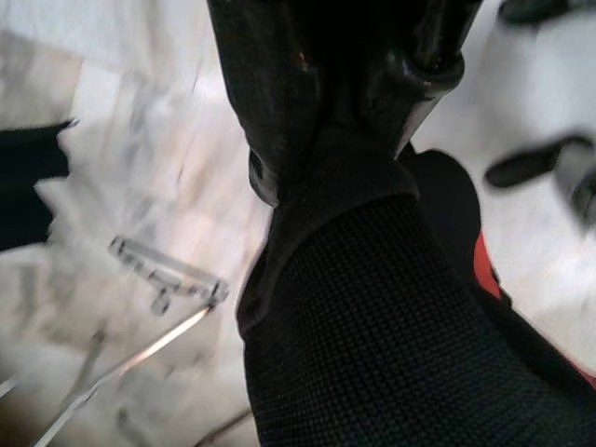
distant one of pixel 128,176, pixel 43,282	pixel 43,282
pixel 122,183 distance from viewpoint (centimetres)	95.9
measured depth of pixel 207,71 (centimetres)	82.9
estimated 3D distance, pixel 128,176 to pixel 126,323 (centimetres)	45.1
